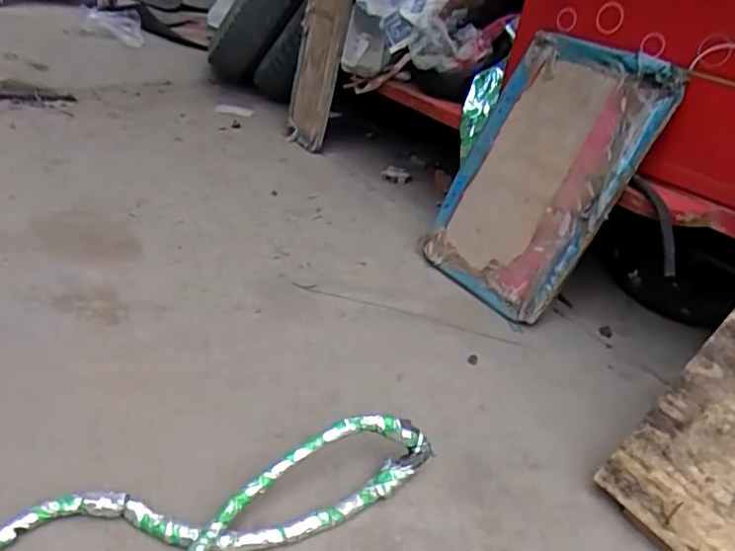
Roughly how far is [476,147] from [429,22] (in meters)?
0.264

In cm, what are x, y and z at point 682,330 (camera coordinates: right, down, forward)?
(54.6, 9.5, 103.6)

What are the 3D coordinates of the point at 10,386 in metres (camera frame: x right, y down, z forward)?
(-0.434, 0.135, 0.726)

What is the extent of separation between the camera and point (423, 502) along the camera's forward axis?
26.20 inches

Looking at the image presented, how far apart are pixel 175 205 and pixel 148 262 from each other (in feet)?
0.844

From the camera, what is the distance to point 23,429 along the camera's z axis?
0.677 meters

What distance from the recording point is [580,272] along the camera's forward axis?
1.103m

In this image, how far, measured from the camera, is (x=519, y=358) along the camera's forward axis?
91.5cm

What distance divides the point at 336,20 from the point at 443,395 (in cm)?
83.4

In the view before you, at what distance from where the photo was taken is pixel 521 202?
1013 mm

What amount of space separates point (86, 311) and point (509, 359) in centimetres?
62.7

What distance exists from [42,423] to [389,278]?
567 mm

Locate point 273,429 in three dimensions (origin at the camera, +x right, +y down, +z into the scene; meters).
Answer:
(-0.115, 0.187, 0.728)

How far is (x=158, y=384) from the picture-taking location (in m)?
0.761

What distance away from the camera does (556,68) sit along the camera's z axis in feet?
3.159

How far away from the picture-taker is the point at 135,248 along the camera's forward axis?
1.003 m

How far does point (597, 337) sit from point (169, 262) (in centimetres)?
71.6

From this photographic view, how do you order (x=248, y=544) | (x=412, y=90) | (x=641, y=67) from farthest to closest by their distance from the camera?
(x=412, y=90)
(x=641, y=67)
(x=248, y=544)

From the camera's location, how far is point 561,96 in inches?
37.82

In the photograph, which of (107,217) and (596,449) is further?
(107,217)

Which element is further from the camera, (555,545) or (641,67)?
(641,67)

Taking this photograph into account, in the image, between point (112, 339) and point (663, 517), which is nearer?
point (663, 517)

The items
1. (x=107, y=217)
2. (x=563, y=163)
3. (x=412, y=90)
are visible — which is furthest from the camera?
(x=412, y=90)
